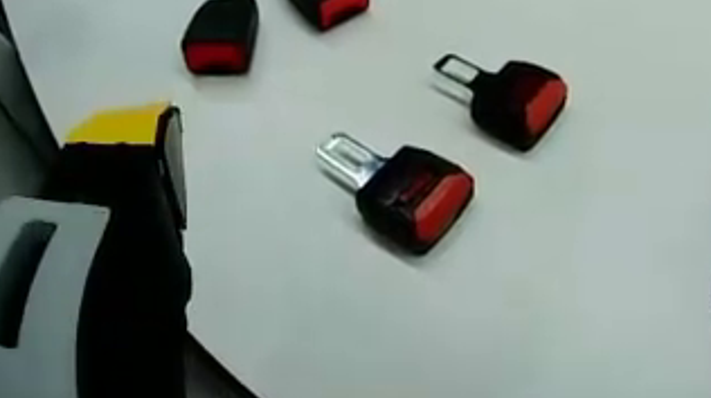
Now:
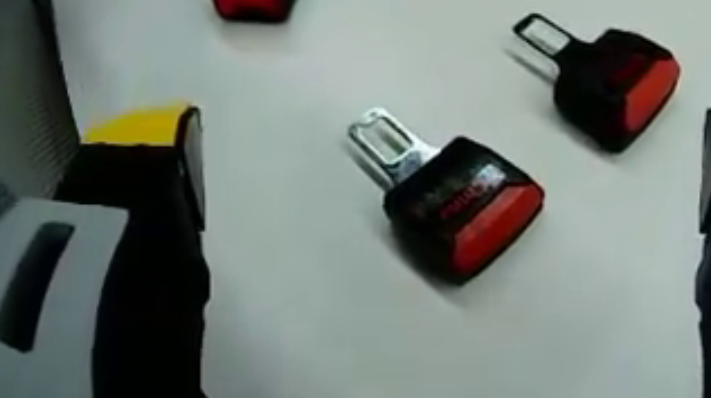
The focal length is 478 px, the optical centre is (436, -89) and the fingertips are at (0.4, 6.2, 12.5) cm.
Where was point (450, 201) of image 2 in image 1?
[406, 189]
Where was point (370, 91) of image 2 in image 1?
[326, 122]
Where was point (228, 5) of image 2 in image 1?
[198, 61]
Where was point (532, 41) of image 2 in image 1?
[449, 75]
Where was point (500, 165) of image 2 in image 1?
[440, 162]
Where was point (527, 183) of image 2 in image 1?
[462, 173]
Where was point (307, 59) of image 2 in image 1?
[270, 102]
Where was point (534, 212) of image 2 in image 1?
[469, 195]
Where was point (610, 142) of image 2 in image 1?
[519, 144]
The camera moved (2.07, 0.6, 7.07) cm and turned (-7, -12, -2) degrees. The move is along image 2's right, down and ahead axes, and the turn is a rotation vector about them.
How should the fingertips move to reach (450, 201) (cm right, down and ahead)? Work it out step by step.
Same point in image 1: (406, 189)
Lens distortion: large, but it has little effect on this depth
Without the rotation = (406, 189) rotated by (7, 12, 2) degrees = (497, 118)
Shift in y = 118 - 201 = -83 px
Pixels from centre = 118 - (-89) = 207 px
Depth = (focal length · move down - pixels from centre · move ahead) / shift = (478 · 0.6 - 207 · 7.07) / (-83) = (286.8 - 1463.49) / (-83) = -1176.69 / (-83) = 14.2 cm
Right of the camera ≈ 0.5 cm
Down from the camera ≈ 10.0 cm
From the fingertips = (right, down, depth) - fingertips = (0.5, 10.0, 14.2) - (0.4, 6.2, 12.5) = (0.1, 3.8, 1.7) cm
Between the fingers? no
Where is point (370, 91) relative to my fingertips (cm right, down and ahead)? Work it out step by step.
Same point in image 1: (326, 122)
Lens distortion: too large to triangulate
Depth ≈ 23.3 cm
Right of the camera ≈ -3.4 cm
Down from the camera ≈ 9.3 cm
From the fingertips = (right, down, depth) - fingertips = (-3.4, 9.3, 23.3) - (0.4, 6.2, 12.5) = (-3.8, 3.1, 10.8) cm
Between the fingers? no
